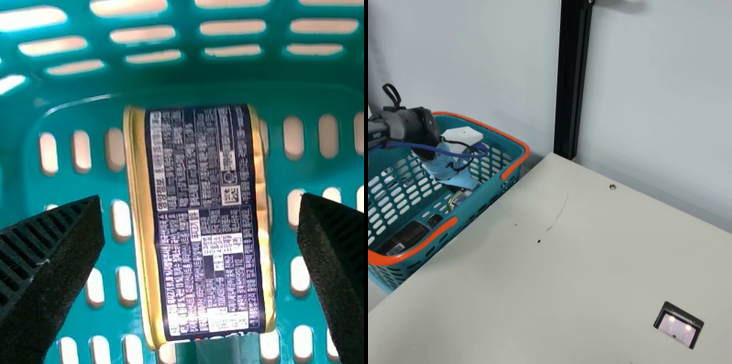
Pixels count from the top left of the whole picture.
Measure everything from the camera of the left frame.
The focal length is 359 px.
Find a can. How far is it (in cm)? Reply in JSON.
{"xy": [204, 230], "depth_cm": 14.1}
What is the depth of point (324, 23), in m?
0.141
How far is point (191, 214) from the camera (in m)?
0.141
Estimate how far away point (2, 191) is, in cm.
17.7
